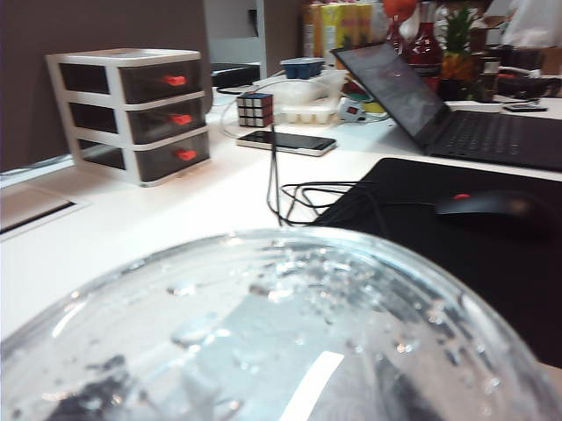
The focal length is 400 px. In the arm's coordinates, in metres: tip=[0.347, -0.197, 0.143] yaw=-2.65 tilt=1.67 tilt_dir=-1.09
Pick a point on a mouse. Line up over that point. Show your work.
Mouse: at (497, 209)
Where the gripper would land: below the image
Error right in the image ≈ 0.198 m
Error up in the image ≈ 0.282 m
Image right, in the arm's axes = (cos(yaw), sin(yaw)) = (cos(-2.65), sin(-2.65)) = (-0.882, -0.472)
Image up, in the arm's axes = (-sin(yaw), cos(yaw)) = (0.472, -0.882)
Move = error right · image right + error up · image up = 0.198 · (-0.882, -0.472) + 0.282 · (0.472, -0.882) = (-0.042, -0.342) m
Target = tip + move = (0.347, -0.197) + (-0.042, -0.342) = (0.305, -0.539) m
Distance to move = √((-0.042)² + (-0.342)²) = 0.345 m
Lined up to begin with (within 0.02 m)? 0.345 ≥ 0.02, so no
